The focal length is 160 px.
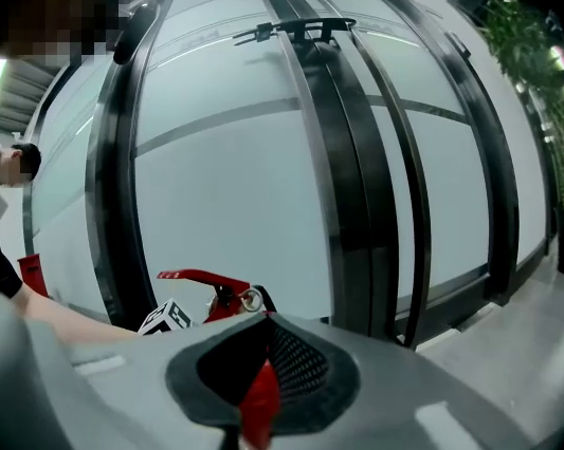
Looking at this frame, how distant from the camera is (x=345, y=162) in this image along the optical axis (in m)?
0.41

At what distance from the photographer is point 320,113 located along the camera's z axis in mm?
407

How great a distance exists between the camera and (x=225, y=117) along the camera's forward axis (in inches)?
16.24

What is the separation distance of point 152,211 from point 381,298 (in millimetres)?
760

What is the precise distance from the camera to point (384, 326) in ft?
1.37

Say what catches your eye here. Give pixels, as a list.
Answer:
- red handle (207, 280)

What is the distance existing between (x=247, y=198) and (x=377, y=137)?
1.365 ft

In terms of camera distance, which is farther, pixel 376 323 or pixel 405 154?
pixel 376 323

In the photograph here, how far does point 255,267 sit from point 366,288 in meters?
0.33

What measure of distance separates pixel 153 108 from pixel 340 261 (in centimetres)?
78.8

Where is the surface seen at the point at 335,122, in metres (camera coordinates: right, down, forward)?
(0.156, -0.295, 0.408)

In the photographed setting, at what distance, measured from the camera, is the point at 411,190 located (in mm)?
350

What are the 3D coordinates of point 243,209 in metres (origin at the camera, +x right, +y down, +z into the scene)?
(-0.100, -0.041, 0.414)

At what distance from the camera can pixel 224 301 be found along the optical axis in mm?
132

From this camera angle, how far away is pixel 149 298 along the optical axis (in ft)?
1.35

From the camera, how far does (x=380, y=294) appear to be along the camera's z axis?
416mm

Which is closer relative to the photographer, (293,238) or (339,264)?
(339,264)
